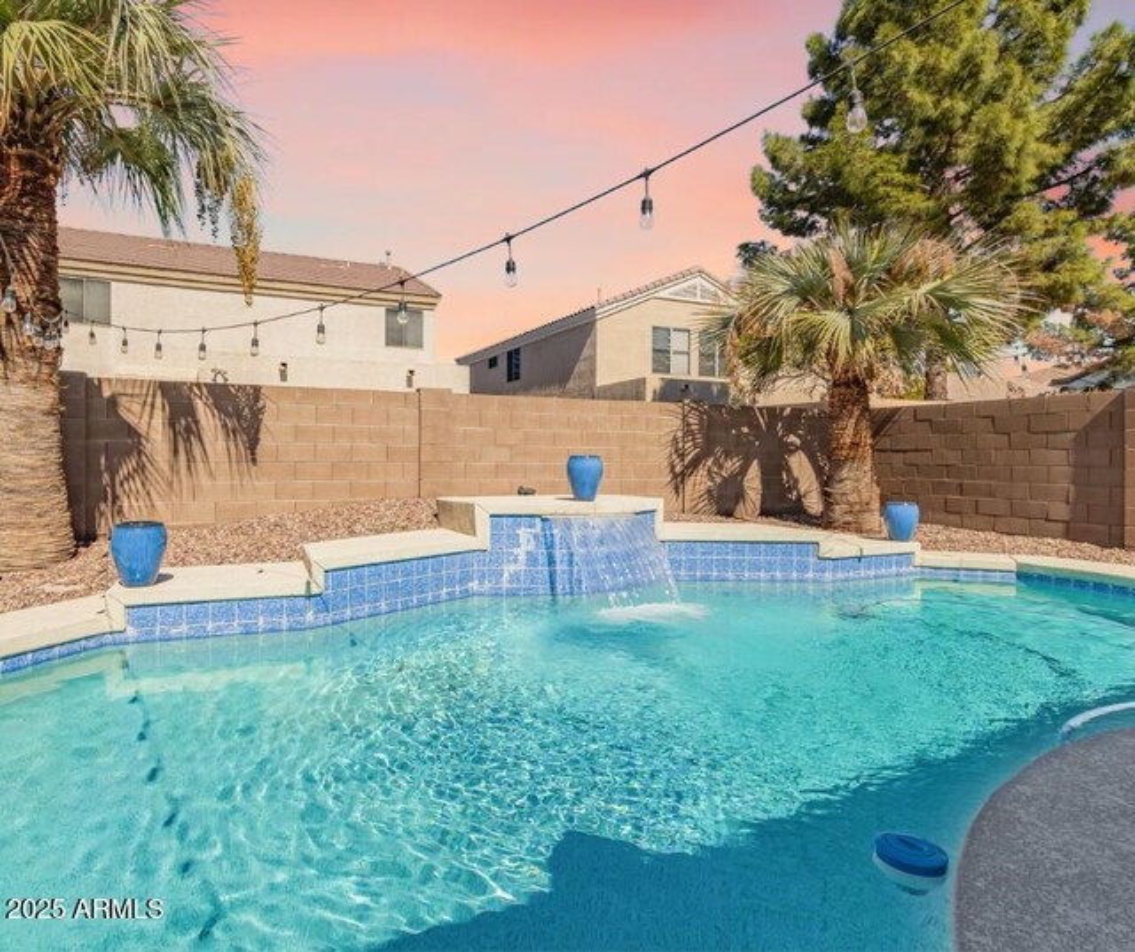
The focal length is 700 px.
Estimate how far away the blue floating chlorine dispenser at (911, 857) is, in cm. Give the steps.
Opposite edges: (874, 844), (948, 865)
Real size: about 31.9 cm
Apparent size = sqrt((948 - 874)^2 + (865 - 844)^2) = 77 px
Depth = focal length * real size / apparent size = 700 * 31.9 / 77 = 290.0 cm
